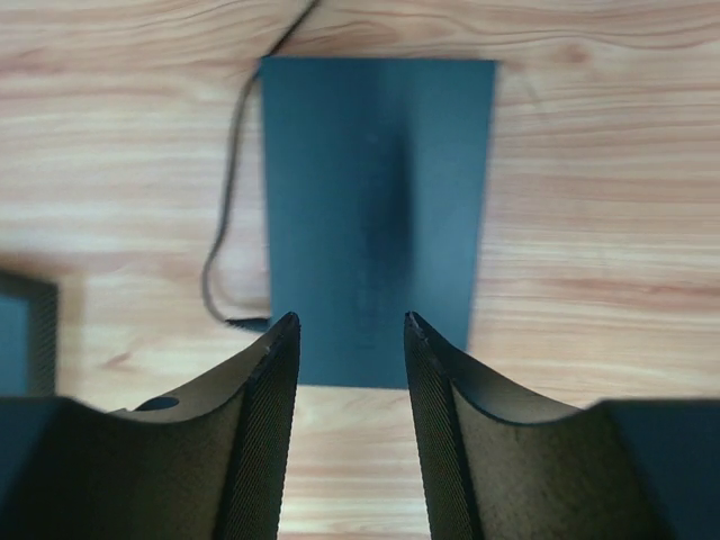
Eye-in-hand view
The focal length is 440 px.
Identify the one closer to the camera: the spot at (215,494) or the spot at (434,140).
the spot at (215,494)
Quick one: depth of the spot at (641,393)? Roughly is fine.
around 10 in
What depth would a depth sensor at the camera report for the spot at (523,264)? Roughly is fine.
around 9 in
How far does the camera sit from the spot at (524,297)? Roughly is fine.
around 9 in
